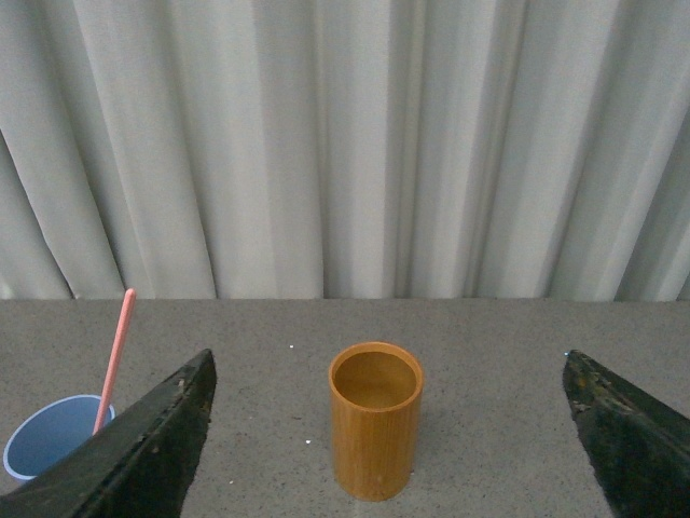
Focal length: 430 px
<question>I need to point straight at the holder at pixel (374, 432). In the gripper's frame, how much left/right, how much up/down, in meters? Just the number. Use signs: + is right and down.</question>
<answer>(0.016, 0.229)</answer>
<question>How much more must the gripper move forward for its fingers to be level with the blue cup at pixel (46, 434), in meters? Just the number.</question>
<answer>0.168</answer>
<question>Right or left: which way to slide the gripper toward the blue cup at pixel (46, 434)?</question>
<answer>left</answer>
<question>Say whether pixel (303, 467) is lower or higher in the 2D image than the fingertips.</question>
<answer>lower</answer>
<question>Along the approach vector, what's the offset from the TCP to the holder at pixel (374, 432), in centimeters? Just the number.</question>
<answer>16.3</answer>
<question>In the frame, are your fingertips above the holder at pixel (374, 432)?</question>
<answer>yes</answer>
